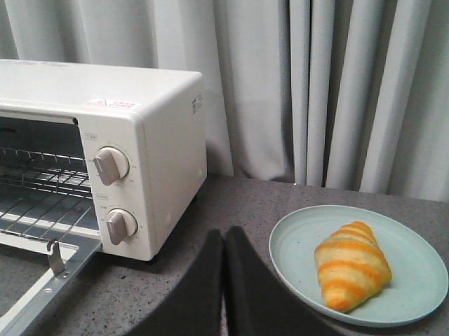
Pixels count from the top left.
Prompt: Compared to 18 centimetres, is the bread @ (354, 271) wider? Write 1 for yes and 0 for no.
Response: 0

